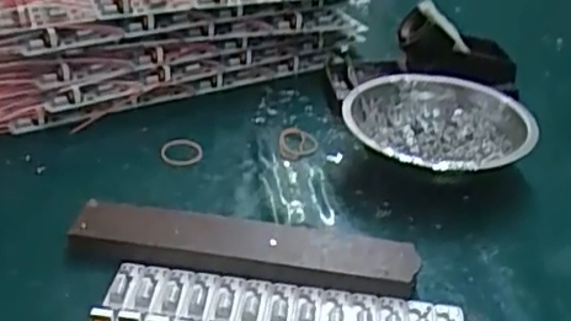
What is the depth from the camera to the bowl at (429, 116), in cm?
46.9
